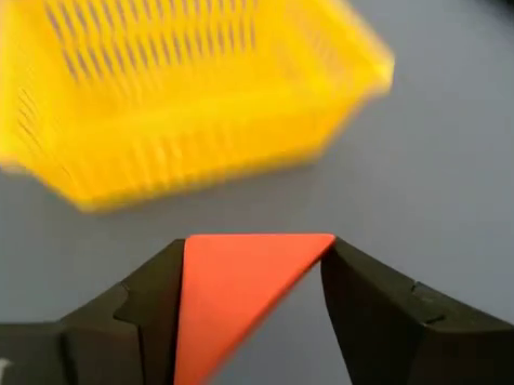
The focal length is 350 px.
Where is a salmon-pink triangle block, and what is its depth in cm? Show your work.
Location: (244, 269)
Endpoints: (185, 246), (262, 318)
Apparent size = sqrt((262 - 185)^2 + (318 - 246)^2) = 105 px
Physical size: about 2.6 cm
Distance = focal length * physical size / apparent size = 350 * 2.6 / 105 = 8.7 cm
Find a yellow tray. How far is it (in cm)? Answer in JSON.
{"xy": [159, 94], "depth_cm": 20.7}
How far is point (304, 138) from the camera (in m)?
0.17
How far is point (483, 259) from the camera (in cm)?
15.5
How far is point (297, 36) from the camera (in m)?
0.19
